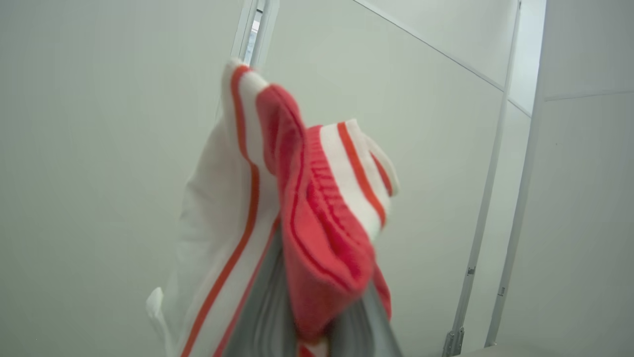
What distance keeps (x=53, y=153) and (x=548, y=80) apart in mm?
1382

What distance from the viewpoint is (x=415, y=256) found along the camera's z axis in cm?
86.4

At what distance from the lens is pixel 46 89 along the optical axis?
0.40 m

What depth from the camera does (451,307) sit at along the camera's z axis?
100.5 centimetres

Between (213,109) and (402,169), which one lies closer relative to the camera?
(213,109)

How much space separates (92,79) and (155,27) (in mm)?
156

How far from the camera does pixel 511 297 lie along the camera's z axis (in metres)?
0.81

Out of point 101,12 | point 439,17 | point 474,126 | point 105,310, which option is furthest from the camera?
point 474,126

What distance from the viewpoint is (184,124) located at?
51.2 centimetres

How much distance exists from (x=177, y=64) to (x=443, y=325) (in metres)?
1.30

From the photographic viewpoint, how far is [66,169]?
1.399 feet

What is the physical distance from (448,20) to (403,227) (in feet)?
2.30

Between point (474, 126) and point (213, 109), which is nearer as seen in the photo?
point (213, 109)

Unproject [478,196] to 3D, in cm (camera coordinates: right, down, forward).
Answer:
(68.3, 8.0, 98.5)

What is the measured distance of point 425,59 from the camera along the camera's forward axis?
30.06 inches

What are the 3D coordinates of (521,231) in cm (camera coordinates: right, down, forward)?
(73.2, 19.0, 81.9)

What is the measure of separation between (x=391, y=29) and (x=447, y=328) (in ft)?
3.90

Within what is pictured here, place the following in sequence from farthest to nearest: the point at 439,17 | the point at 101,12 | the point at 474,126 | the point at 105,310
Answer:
the point at 474,126
the point at 439,17
the point at 105,310
the point at 101,12

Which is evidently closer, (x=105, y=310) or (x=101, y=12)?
(x=101, y=12)

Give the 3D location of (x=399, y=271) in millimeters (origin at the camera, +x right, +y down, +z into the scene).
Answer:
(299, 329, 837)

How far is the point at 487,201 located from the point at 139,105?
4.033 feet

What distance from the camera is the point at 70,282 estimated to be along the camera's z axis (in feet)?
1.45

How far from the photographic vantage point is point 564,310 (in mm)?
700
